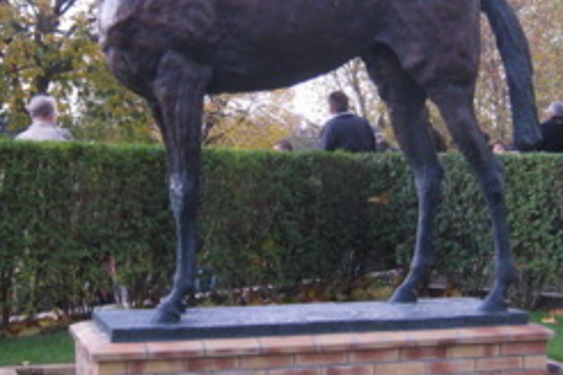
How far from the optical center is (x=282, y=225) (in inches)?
363

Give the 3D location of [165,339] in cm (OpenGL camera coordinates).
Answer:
(-59, -78, -472)

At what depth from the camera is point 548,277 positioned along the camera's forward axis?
31.2 ft

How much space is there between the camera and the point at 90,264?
25.4 ft

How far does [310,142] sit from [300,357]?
144ft

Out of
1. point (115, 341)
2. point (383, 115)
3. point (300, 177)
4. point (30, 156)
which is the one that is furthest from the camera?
point (383, 115)

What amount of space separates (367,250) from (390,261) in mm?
303

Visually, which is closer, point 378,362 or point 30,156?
point 378,362

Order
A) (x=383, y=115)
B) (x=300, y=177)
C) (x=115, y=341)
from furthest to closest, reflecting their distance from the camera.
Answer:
(x=383, y=115) → (x=300, y=177) → (x=115, y=341)

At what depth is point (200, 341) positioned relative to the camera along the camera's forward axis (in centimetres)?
476

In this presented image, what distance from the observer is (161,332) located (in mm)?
4722

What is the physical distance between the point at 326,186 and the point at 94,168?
9.49ft

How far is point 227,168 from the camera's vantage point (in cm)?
866

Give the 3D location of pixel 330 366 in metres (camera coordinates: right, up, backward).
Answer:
(0.26, -0.95, -4.95)

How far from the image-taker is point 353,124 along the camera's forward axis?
10843 mm

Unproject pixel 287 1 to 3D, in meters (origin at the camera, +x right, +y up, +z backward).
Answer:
(0.03, 0.99, -4.93)

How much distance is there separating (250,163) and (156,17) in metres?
4.30

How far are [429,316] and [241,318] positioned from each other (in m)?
1.06

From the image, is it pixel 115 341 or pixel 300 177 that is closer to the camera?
pixel 115 341

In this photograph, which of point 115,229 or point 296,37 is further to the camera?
point 115,229

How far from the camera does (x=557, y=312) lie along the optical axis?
9466 mm

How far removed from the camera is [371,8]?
5138 millimetres

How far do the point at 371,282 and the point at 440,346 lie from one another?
514 cm
